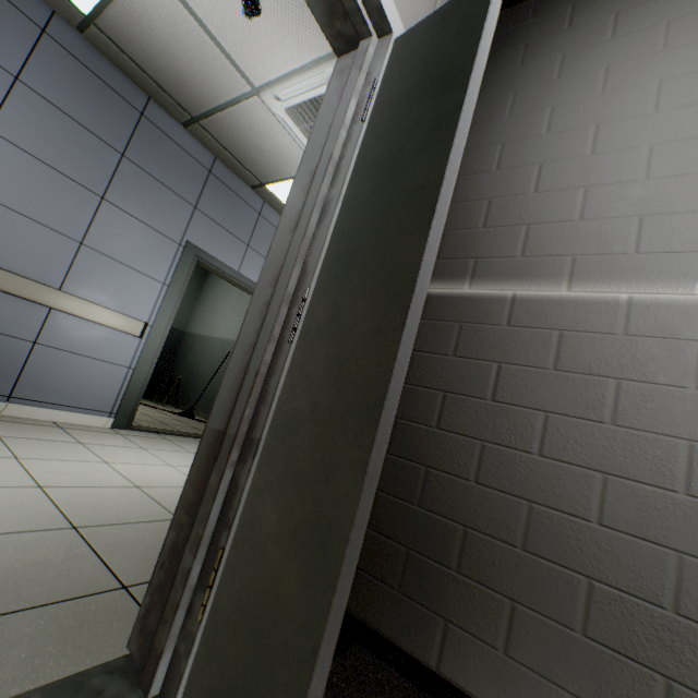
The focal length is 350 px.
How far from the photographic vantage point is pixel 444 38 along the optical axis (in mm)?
1035

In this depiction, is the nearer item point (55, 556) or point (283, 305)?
point (283, 305)

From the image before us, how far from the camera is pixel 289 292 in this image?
1061 mm

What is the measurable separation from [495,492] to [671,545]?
50 centimetres

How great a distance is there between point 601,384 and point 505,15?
227 centimetres

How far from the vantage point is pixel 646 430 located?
116 centimetres

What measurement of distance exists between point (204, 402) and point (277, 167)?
15.3ft

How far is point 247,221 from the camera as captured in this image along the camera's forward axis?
465 cm

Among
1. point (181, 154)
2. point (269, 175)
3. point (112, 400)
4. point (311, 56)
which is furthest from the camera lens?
point (269, 175)

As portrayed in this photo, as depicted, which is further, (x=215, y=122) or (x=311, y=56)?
(x=215, y=122)

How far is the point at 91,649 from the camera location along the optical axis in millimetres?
938

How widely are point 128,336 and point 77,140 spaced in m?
1.82

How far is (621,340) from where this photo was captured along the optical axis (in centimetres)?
128

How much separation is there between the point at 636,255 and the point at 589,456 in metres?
0.79

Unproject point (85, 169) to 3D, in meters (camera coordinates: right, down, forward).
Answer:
(-2.41, -1.64, 3.20)

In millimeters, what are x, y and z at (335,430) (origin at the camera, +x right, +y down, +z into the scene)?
(-31, 188, 806)

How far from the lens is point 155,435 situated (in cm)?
388

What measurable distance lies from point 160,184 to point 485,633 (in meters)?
4.48

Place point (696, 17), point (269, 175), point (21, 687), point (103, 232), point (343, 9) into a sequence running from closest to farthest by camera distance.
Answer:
point (21, 687) → point (343, 9) → point (696, 17) → point (103, 232) → point (269, 175)

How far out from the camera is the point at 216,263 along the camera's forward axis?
433 cm

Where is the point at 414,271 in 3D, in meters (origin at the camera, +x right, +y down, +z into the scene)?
(0.15, -0.18, 0.81)

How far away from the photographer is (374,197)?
1003mm

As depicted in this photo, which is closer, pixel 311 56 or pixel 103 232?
pixel 311 56
